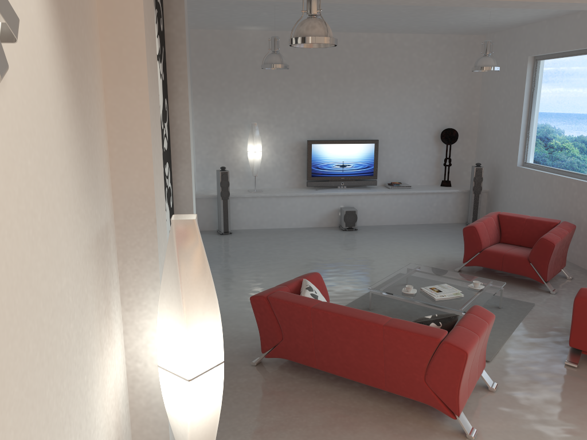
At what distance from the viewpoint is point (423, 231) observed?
9119 millimetres

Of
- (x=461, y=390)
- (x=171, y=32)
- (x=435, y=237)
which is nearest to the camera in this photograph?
(x=461, y=390)

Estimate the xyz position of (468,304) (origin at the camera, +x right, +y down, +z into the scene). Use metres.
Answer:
(1.76, 0.85, 5.12)

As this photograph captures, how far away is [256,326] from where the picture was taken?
5.28 meters

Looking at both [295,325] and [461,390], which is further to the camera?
[295,325]

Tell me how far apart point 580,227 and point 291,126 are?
5082 millimetres

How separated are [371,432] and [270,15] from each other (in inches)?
236

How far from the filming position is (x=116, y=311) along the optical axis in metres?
2.47

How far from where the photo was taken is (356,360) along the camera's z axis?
387 cm

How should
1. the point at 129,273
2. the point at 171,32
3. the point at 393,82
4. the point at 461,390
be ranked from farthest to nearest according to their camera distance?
1. the point at 393,82
2. the point at 171,32
3. the point at 461,390
4. the point at 129,273

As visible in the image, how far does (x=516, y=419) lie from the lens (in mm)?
3757

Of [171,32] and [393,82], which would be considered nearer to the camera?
[171,32]

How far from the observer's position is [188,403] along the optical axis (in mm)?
2336

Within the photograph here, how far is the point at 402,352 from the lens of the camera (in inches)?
142

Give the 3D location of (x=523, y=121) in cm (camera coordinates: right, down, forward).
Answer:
(387, -166, 854)

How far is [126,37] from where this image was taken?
7.54ft

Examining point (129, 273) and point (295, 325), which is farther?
point (295, 325)

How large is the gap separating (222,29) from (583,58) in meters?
5.74

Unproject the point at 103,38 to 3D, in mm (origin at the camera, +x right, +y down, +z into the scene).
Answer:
(-855, -816, 2287)

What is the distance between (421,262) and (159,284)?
5463mm

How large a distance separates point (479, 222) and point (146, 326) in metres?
5.40

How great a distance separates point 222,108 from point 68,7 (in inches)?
299

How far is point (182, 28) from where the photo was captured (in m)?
4.91
